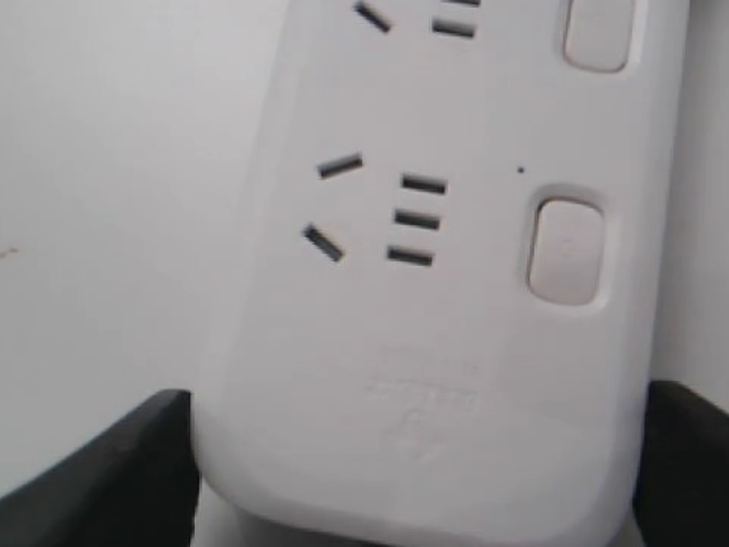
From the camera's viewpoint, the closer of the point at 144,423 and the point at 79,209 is the point at 144,423.
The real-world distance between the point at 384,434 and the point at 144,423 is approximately 3.4 cm.
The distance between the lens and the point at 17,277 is 15.4 cm.
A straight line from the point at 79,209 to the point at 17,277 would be 1.8 cm long.
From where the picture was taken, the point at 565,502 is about 10.4 cm away.
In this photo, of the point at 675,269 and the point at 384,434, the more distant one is the point at 675,269.
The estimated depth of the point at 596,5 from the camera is 12.5 cm.
